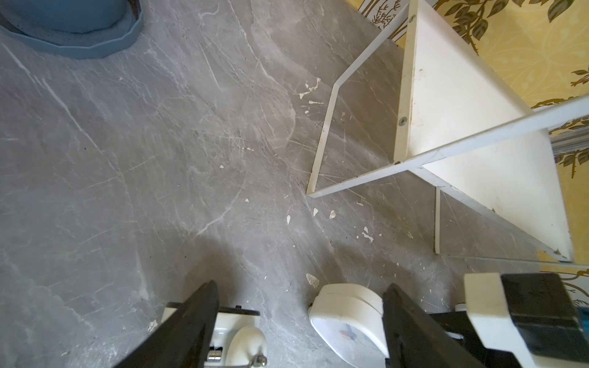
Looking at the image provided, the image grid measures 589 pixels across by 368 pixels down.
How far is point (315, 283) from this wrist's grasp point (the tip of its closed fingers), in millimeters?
197

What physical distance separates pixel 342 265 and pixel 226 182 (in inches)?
7.67

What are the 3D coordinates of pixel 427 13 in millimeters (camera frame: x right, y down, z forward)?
(145, -170, 226)

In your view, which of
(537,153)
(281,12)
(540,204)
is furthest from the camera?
(281,12)

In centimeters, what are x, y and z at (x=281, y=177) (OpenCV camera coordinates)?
(-2.1, -0.1, 28.6)

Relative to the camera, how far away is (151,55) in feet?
0.814

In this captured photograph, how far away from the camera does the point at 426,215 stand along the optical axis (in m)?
0.400

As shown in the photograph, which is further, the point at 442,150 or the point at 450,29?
the point at 450,29

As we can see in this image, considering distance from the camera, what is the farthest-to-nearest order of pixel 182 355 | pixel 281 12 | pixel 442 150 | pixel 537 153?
pixel 281 12 > pixel 537 153 > pixel 442 150 > pixel 182 355

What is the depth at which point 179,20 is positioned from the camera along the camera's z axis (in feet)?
0.896

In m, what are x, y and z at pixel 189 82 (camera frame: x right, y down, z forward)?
(-0.135, -0.114, 0.260)

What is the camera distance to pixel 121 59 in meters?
0.233

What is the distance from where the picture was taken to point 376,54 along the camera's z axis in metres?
0.450

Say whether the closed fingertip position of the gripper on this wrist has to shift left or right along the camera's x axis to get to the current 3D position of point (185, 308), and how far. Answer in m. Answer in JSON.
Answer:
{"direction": "left", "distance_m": 0.041}

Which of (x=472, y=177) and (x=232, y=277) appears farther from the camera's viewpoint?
(x=232, y=277)

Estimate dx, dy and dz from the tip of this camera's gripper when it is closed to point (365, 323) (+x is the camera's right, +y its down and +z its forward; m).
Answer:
(0.064, 0.076, 0.095)

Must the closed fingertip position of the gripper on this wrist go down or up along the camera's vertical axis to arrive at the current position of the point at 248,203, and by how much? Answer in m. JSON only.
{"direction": "up", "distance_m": 0.021}

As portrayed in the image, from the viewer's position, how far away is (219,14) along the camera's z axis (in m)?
0.302

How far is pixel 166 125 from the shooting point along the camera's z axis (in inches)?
9.37

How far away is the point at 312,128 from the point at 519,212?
261 mm

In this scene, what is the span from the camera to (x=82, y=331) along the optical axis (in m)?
0.175

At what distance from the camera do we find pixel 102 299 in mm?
184

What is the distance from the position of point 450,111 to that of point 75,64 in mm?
383

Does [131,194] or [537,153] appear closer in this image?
[131,194]

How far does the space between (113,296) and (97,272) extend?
0.024 m

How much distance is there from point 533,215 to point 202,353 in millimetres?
337

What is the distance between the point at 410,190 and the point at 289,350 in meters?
0.324
